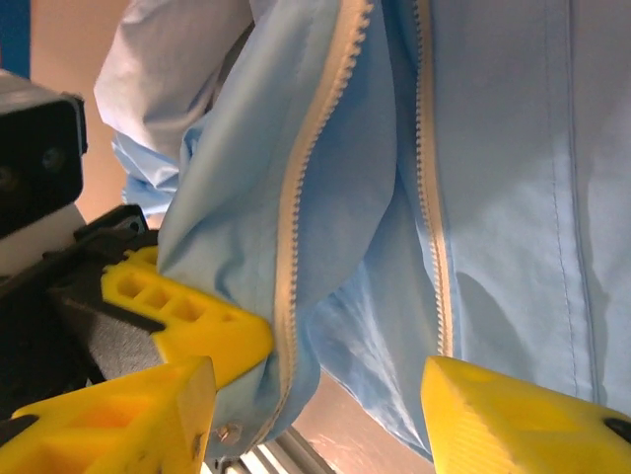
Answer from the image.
Q: Please tell me the depth of the surface at (x=615, y=52) as seen from the camera. Measure in mm. Don't use digits.
A: one hundred twenty-four millimetres
Q: Could you estimate how far the surface at (x=574, y=421) is from the camera? Measure in mm. Don't use digits.
A: sixty-three millimetres
Q: Which would the camera see as farther away: the surface at (x=415, y=419) or the surface at (x=547, y=258)?
A: the surface at (x=415, y=419)
Q: whats closer to the camera the surface at (x=531, y=289) or the surface at (x=434, y=227)
A: the surface at (x=531, y=289)
